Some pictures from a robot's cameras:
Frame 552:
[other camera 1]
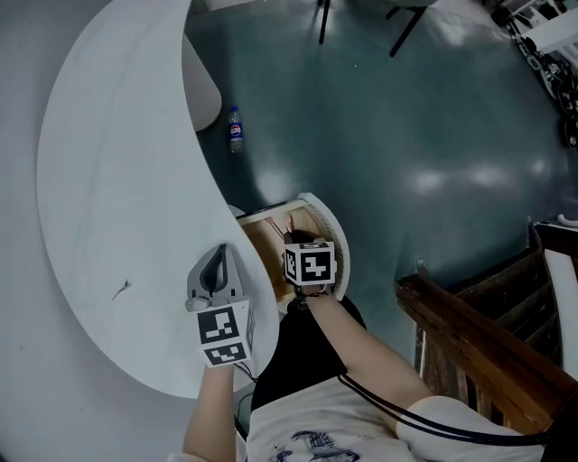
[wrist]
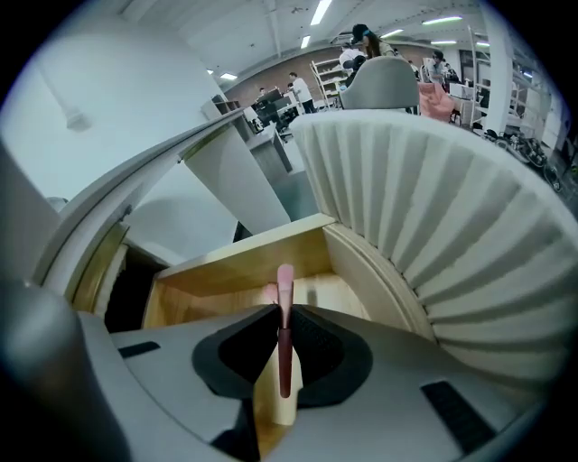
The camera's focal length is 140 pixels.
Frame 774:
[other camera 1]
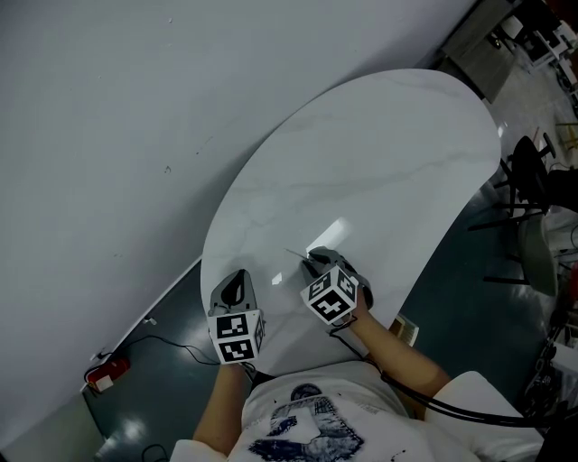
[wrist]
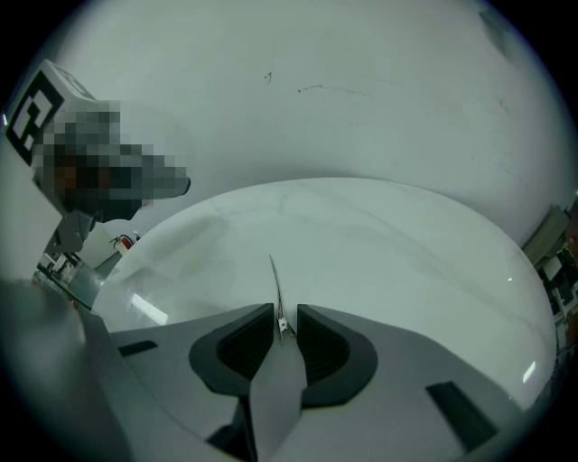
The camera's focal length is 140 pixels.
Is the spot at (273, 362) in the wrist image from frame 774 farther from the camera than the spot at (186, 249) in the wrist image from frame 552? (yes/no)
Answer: no
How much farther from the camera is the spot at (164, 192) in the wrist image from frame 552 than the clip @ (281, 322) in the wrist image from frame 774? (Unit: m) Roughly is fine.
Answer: 0.44 m
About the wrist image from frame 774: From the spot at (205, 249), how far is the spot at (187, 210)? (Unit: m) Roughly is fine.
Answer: 0.15 m
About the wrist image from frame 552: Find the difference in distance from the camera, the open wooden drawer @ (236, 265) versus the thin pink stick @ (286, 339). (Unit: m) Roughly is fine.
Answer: 0.06 m
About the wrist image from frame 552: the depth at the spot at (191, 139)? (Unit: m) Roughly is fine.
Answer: 0.22 m
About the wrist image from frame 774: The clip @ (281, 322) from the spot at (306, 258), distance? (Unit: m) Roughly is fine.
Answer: 0.07 m
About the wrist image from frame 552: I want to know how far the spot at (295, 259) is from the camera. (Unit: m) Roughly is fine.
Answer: 0.14 m
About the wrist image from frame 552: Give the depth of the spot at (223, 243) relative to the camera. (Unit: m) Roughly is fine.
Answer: 0.91 m
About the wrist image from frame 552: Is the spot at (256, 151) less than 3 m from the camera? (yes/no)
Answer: yes
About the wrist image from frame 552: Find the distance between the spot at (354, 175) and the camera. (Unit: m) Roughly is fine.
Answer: 0.07 m
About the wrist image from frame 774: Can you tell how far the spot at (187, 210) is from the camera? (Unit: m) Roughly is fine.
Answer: 0.25 m
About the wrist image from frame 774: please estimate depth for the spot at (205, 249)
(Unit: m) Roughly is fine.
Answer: 0.17 m
